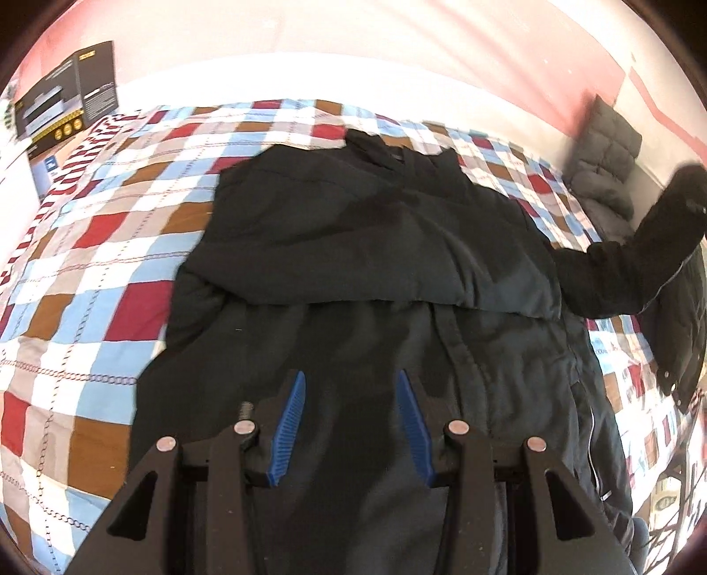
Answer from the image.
Where along the depth axis is the point at (294,261), counting from the camera in mm? Format: JSON

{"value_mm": 214}

Find the distance between the point at (397,155) and the camera. (Unit: mm) Format: JSON

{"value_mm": 371}

How much distance separates the camera from the point at (317,247) in mm? Format: JSON

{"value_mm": 220}

Depth check: which is nearer the camera, the point at (385,288) or the point at (476,164)? Format: JSON

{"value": "point at (385,288)"}

